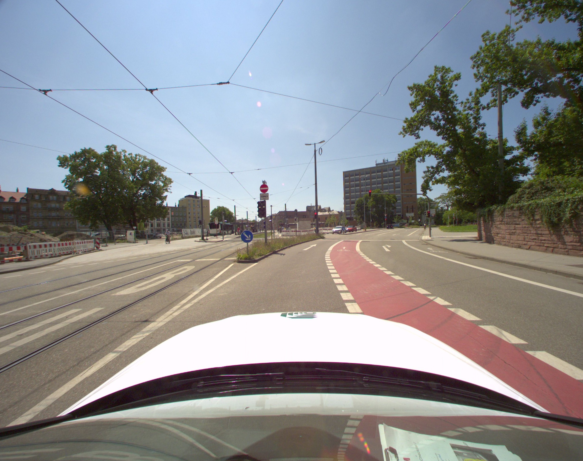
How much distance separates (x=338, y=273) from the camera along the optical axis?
7338mm

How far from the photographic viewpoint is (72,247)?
59.1 feet

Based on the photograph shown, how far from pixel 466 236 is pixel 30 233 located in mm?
52081

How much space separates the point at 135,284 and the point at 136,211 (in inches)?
2064

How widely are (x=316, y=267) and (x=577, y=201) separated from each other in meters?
10.8

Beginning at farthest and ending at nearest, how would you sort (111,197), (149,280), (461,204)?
(111,197) → (461,204) → (149,280)

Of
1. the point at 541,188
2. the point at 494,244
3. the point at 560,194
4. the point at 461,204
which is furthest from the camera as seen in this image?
the point at 461,204

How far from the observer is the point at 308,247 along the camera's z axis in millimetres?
16641

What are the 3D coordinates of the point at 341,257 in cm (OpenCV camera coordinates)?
(231, 141, 1086)

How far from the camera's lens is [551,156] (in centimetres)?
1739

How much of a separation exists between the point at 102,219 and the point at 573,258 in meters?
63.1

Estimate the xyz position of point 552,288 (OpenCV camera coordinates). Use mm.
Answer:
(6309, 1431, 5362)

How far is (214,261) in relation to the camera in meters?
10.5

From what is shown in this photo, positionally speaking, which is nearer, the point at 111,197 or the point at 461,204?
the point at 461,204

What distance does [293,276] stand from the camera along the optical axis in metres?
7.06

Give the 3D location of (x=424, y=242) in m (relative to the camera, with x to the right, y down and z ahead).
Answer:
(11.65, 1.20, 19.63)

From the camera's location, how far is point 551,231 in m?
9.87

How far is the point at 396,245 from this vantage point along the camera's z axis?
17390 millimetres

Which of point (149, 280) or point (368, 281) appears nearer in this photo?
point (368, 281)

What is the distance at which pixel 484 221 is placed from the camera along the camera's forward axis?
637 inches

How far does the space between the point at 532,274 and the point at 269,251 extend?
411 inches

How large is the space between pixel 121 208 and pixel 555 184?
63.7 m

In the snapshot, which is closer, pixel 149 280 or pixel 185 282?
pixel 185 282
